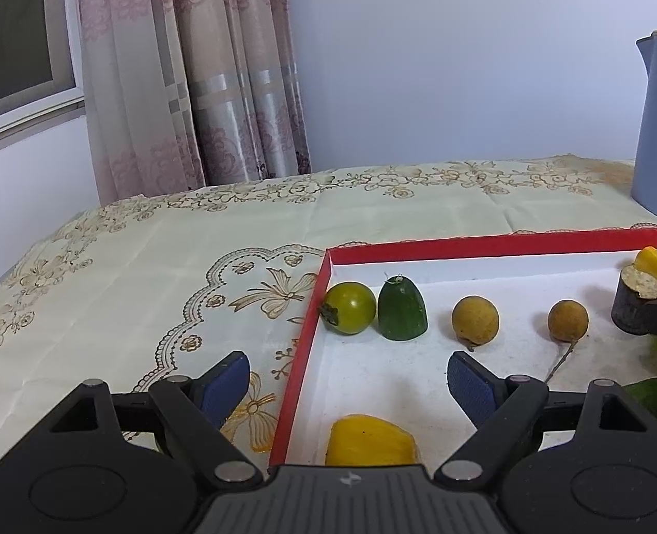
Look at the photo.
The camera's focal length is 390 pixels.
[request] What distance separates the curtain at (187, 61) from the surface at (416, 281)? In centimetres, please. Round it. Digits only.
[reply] 78
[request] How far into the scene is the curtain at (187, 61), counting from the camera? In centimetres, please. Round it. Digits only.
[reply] 76
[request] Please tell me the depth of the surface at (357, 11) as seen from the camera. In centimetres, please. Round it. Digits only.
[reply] 101
